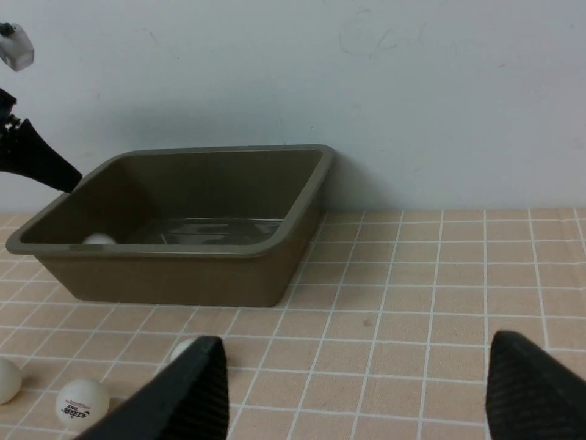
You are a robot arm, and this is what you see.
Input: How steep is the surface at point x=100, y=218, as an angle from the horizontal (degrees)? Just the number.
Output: 78
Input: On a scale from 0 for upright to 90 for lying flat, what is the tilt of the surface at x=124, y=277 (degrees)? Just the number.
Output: 15
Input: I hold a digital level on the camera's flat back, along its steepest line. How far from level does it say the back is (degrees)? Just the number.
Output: 61
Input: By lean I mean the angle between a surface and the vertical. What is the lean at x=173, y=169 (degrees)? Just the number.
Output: 6
